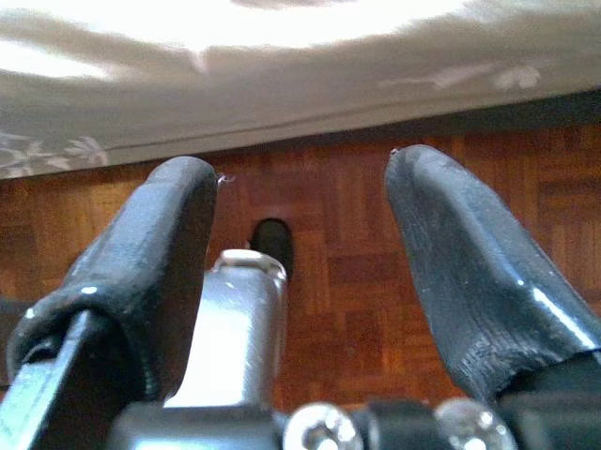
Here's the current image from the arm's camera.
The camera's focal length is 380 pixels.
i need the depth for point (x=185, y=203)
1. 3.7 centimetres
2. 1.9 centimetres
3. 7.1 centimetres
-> 3
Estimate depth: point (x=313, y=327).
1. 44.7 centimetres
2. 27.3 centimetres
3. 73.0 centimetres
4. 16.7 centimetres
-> 3
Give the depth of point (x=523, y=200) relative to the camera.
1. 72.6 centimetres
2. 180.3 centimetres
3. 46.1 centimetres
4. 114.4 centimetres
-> 1
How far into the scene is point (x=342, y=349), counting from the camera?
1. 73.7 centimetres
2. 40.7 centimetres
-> 1
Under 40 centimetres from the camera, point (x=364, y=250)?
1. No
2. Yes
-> 1
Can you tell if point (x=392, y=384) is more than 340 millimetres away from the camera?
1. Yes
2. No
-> 1
